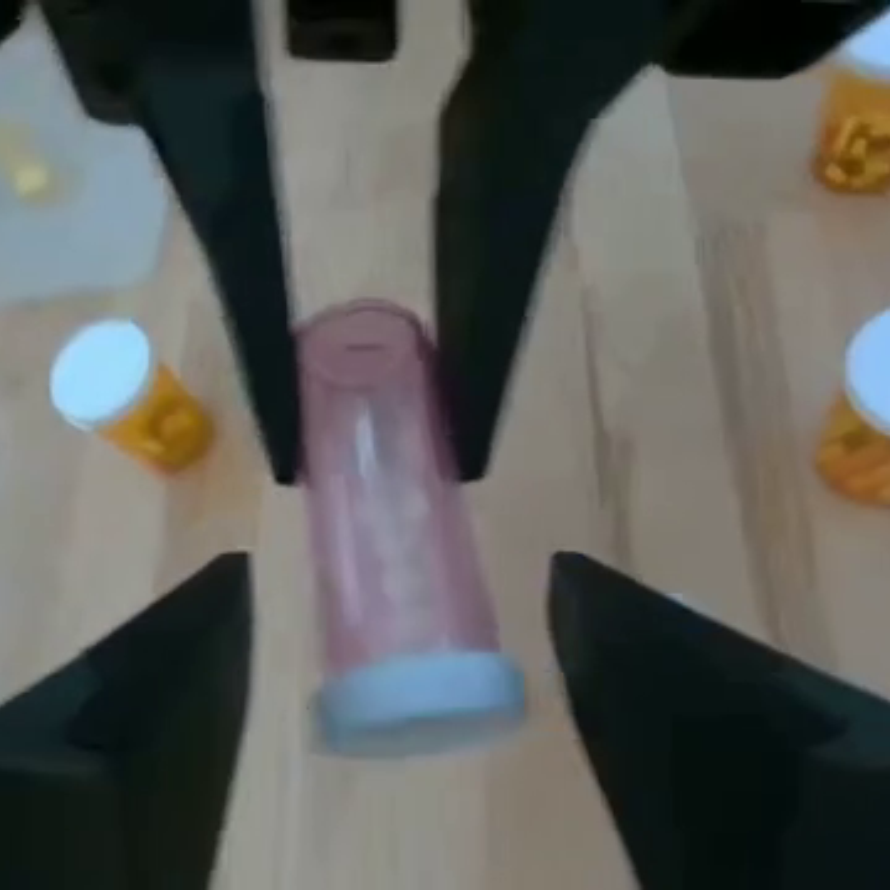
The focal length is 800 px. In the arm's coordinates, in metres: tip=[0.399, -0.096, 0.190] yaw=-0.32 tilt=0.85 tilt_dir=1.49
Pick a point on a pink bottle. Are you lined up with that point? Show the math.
Pink bottle: at (421, 693)
Where the gripper would land if lowered straight down: (407, 592)
Offset right in the picture ≈ 0.003 m
Offset up in the picture ≈ -0.017 m
Picture right, in the arm's axes = (cos(yaw), sin(yaw)) = (cos(-0.32), sin(-0.32)) = (0.949, -0.315)
Picture up, in the arm's axes = (-sin(yaw), cos(yaw)) = (0.315, 0.949)
Move = offset right × picture right + offset up × picture up = 0.003 × (0.949, -0.315) + (-0.017) × (0.315, 0.949) = (-0.003, -0.017) m
Target = tip + move = (0.399, -0.096) + (-0.003, -0.017) = (0.396, -0.113) m
Length of the move = √((-0.003)² + (-0.017)²) = 0.017 m
Lined up (within 0.02 m)? 0.017 < 0.02, so yes
